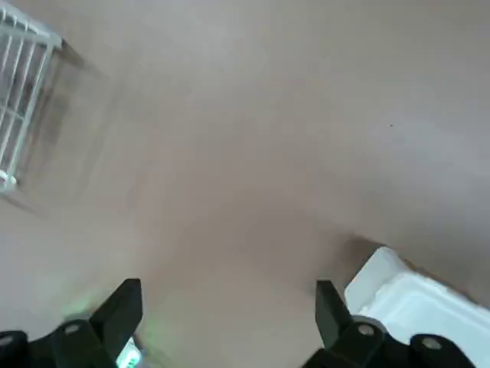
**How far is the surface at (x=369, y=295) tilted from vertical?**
~5 deg.

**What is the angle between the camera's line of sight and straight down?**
~17 deg.

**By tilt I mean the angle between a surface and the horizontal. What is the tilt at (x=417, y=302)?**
~4 deg.

